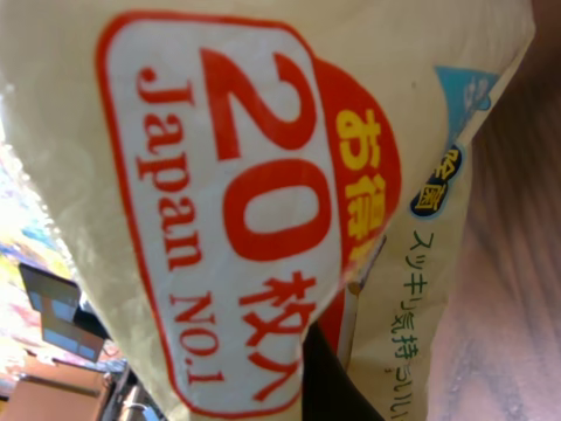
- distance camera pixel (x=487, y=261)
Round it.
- 22 centimetres
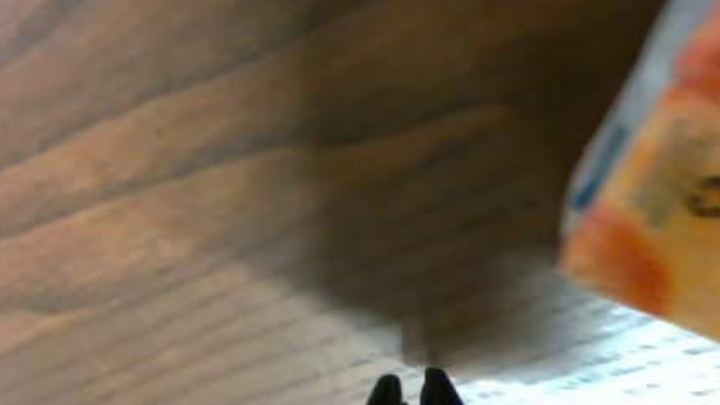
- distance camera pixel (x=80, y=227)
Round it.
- 12 centimetres
